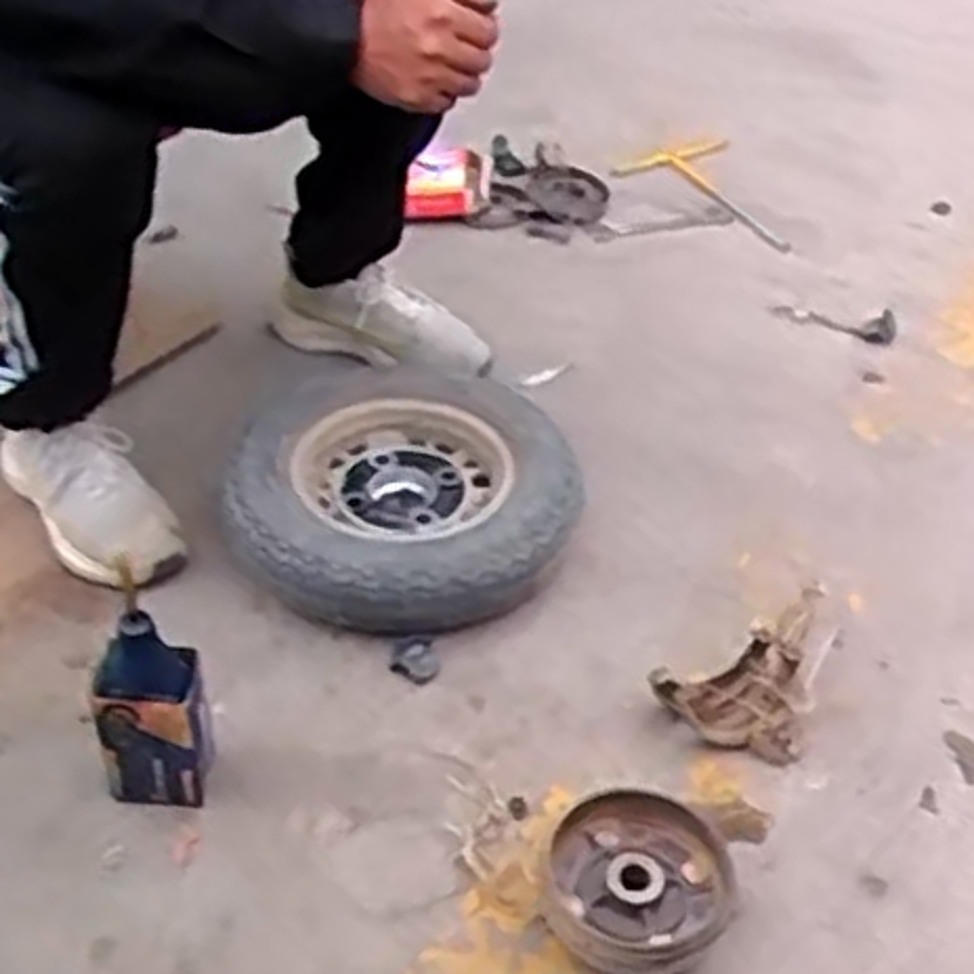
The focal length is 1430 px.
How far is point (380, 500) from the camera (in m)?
1.34
